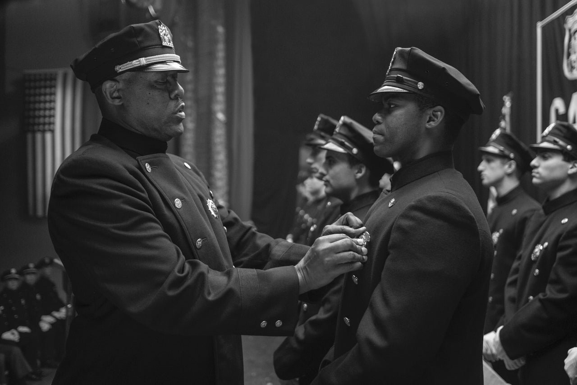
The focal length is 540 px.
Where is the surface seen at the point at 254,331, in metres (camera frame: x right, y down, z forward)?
(-0.10, 0.41, 1.59)

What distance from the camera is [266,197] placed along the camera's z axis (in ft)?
28.7

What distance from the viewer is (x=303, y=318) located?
311cm

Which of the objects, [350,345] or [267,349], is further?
[267,349]

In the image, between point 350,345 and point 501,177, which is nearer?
point 350,345

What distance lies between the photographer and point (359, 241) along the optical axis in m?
1.65

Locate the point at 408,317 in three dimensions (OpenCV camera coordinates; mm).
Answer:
(315, 330, 1434)

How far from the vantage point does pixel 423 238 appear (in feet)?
4.79

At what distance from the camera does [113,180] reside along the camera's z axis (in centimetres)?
162

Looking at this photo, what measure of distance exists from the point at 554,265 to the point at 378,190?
0.96m

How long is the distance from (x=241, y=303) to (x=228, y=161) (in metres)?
7.19

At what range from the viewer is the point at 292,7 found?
8.30m

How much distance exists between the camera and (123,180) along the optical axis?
164 cm

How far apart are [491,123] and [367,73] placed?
227cm

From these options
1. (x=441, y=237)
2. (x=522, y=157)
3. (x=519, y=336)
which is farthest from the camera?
(x=522, y=157)

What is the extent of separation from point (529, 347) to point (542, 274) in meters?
0.42

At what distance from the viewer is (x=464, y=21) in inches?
250

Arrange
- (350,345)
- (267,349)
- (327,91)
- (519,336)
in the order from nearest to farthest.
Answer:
(350,345)
(519,336)
(267,349)
(327,91)

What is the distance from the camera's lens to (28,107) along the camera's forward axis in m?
3.24

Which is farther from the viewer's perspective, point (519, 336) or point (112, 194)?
point (519, 336)

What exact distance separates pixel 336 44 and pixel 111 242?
22.6 ft

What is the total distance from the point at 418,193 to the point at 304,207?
5.35 metres

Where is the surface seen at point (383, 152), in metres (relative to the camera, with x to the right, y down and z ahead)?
(0.31, -0.13, 1.78)
